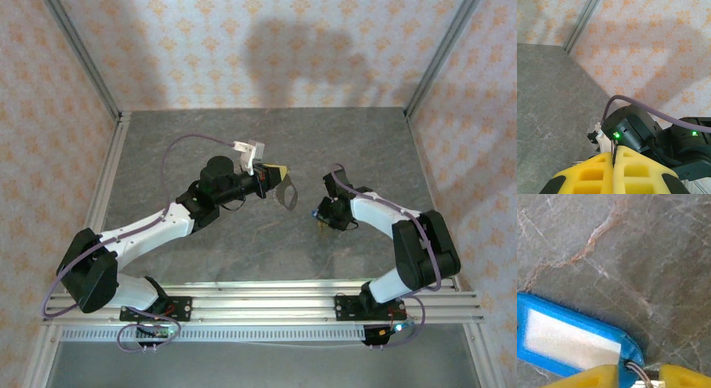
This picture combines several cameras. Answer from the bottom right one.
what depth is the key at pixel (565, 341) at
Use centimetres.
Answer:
10.4 centimetres.
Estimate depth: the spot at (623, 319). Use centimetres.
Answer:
9.7 centimetres.
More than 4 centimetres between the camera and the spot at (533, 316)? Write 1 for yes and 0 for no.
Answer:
1
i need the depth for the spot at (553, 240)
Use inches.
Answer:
3.7 inches.
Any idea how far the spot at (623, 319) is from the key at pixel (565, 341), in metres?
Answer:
0.020 metres.
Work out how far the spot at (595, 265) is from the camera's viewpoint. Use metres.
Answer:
0.093 metres.
